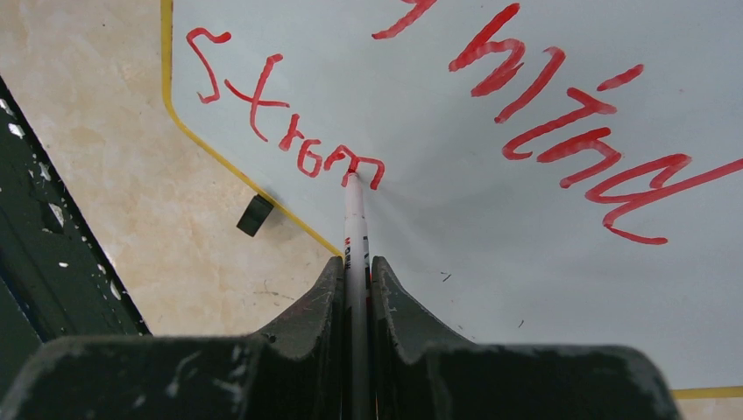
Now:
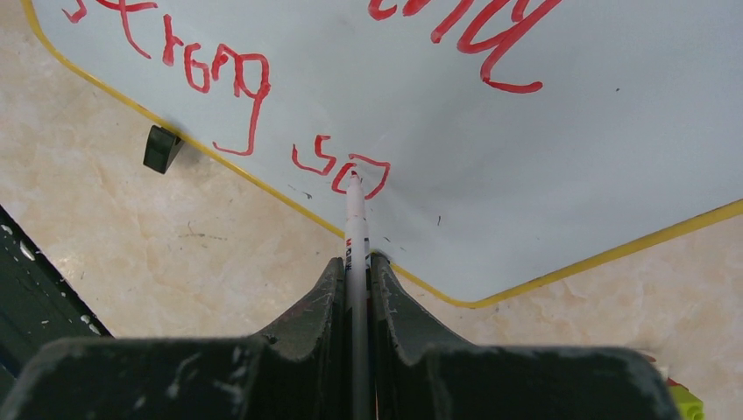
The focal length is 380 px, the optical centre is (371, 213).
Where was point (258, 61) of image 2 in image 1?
[374, 165]
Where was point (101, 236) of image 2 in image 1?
[182, 284]
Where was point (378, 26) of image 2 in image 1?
[509, 161]
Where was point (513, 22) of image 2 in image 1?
[654, 184]
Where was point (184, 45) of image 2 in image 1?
[304, 138]
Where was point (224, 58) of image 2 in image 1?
[341, 156]
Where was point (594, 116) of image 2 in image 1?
[722, 273]
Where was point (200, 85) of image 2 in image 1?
[309, 170]
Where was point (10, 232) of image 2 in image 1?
[104, 271]
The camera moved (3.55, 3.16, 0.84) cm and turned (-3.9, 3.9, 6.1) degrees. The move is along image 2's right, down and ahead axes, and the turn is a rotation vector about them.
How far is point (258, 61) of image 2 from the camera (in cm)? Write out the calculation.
Match in image 1: (374, 165)
Lens distortion: small
Corrected for the turn = (374, 165) rotated by (3.9, -3.9, -6.1) degrees = (341, 140)
Shift in x = 341 - 258 = 83 px
Pixels from centre = 341 - 371 = -30 px
Depth = (focal length × move right - pixels from centre × move ahead) / shift = (380 × 3.55 - (-30) × 0.84) / 83 = (1349 - (-25.2)) / 83 = 1374.2 / 83 = 16.6 cm
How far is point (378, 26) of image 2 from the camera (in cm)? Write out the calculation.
Match in image 1: (509, 161)
Lens distortion: small
Corrected for the turn = (509, 161) rotated by (3.9, -3.9, -6.1) degrees = (474, 123)
Shift in y = 123 - 26 = 97 px
Pixels from centre = 123 - 213 = -90 px
Depth = (focal length × move down - pixels from centre × move ahead) / shift = (380 × 3.16 - (-90) × 0.84) / 97 = (1200.8 - (-75.6)) / 97 = 1276.4 / 97 = 13.2 cm
